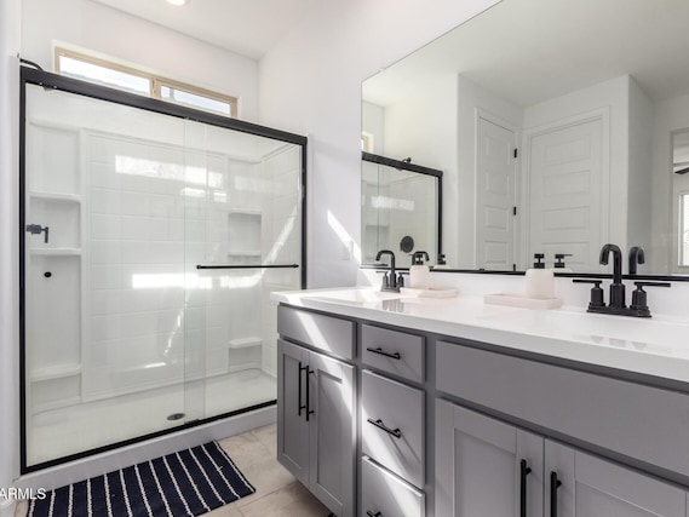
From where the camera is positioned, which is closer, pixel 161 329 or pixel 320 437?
pixel 320 437

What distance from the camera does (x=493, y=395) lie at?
849mm

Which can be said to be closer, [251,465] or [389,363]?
[389,363]

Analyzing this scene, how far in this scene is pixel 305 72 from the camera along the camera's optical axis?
269 centimetres

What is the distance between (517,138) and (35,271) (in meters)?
2.47

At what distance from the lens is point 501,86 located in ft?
4.79

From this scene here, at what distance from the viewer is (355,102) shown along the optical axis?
2.22 meters

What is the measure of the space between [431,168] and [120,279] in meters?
2.10

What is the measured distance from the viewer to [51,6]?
2.41 metres

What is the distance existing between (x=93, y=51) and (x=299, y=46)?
147 cm

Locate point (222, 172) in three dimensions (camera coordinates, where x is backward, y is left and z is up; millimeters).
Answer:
(-2427, 828, 584)

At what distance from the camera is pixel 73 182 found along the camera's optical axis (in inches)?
85.0

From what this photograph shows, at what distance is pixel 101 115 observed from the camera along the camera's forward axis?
219 cm

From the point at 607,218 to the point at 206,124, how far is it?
85.4 inches

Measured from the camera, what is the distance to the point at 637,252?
3.60 ft

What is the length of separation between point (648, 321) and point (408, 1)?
1.81 m

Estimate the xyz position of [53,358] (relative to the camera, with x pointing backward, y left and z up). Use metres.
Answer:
(-2.13, 1.72, -0.59)

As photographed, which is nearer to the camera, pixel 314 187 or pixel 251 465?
pixel 251 465

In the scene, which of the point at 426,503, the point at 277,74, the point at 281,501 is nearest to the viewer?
the point at 426,503

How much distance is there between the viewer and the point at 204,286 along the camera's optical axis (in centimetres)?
245

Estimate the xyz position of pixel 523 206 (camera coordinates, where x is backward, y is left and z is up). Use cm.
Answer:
(-139, -70, 20)

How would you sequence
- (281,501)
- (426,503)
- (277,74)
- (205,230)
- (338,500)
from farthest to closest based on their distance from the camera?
(277,74)
(205,230)
(281,501)
(338,500)
(426,503)

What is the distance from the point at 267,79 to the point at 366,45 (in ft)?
4.58
